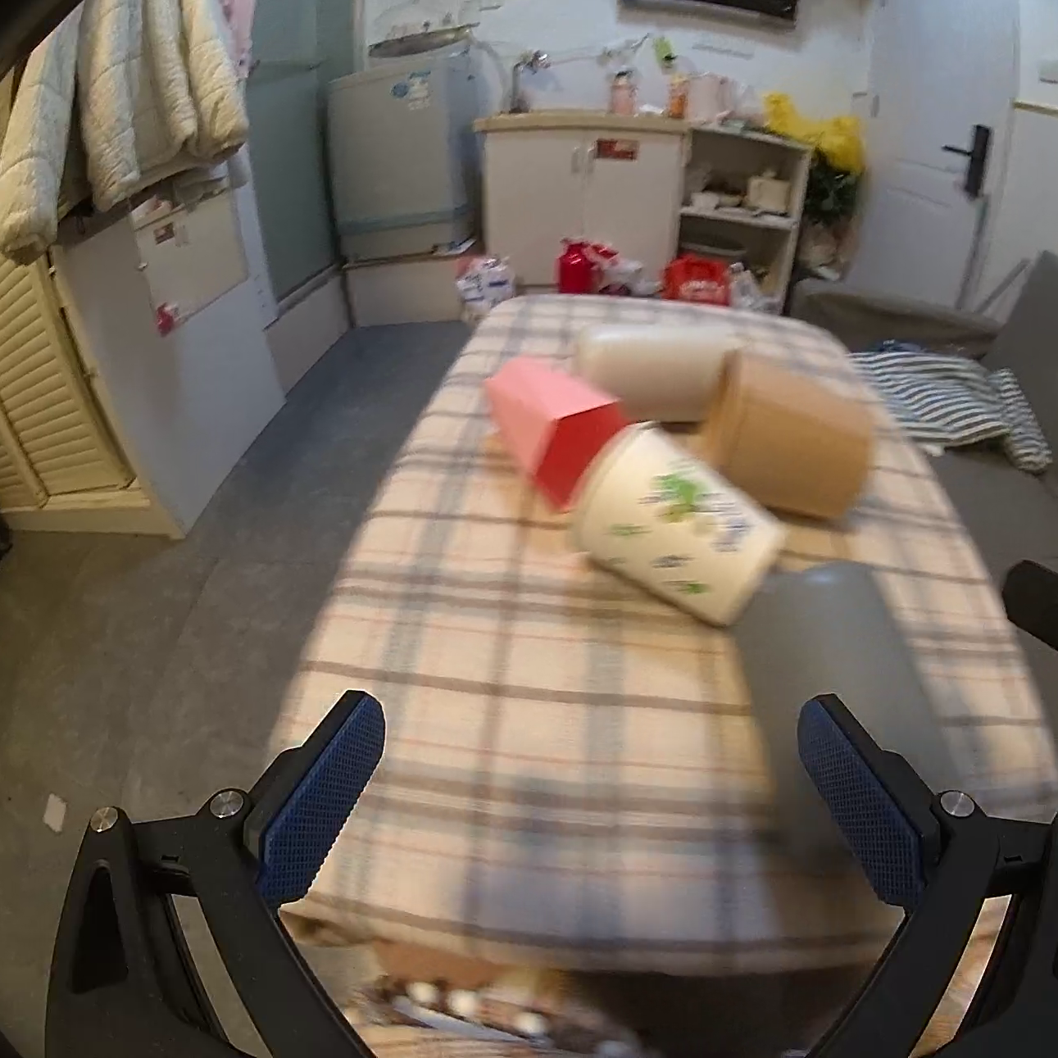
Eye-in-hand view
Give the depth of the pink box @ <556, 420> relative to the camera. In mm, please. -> 243 millimeters
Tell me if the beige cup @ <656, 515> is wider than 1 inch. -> Yes
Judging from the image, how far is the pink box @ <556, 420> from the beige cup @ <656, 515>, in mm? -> 75 millimeters
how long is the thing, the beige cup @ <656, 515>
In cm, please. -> 8.6 centimeters
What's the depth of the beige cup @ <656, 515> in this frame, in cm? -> 20.8 centimeters
